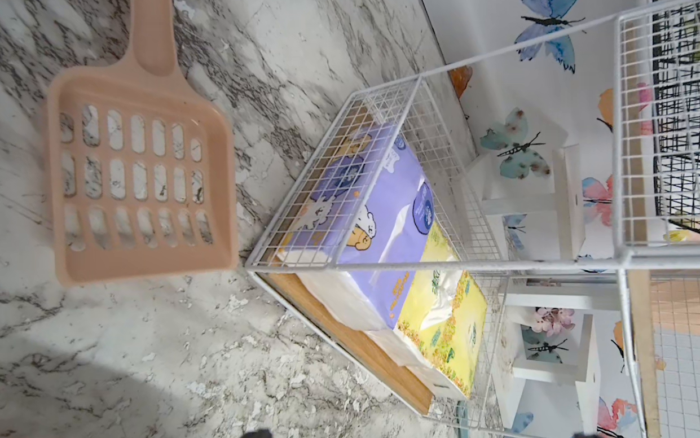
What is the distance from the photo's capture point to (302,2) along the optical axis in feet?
1.12

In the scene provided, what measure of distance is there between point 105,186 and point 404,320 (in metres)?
0.22

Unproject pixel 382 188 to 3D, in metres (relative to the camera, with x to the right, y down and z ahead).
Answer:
(0.027, -0.021, 0.290)

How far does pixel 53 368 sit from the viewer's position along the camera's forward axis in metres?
0.21

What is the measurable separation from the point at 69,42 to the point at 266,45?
0.12m

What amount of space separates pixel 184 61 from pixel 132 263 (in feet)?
0.40

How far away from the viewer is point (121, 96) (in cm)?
22.4

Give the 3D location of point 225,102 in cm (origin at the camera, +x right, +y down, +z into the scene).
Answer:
(-8.0, -7.3, 28.1)

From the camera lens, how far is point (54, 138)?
194mm

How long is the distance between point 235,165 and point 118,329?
0.377 feet

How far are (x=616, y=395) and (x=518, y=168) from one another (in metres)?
0.46

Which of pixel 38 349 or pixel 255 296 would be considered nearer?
pixel 38 349

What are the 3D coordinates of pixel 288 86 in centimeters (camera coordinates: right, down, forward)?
(-4.6, -9.9, 32.4)

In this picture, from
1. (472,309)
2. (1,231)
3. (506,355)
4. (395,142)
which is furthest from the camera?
(506,355)

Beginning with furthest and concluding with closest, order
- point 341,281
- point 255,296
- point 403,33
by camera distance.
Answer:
point 403,33 → point 255,296 → point 341,281

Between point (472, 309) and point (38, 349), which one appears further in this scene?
point (472, 309)

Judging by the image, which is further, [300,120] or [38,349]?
[300,120]

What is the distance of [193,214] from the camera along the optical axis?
25.4 centimetres

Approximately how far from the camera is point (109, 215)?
0.22 metres

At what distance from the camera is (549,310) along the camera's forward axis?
0.60 metres

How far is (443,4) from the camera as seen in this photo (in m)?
0.52

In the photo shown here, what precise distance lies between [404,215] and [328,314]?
0.326 ft

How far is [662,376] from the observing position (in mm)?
617
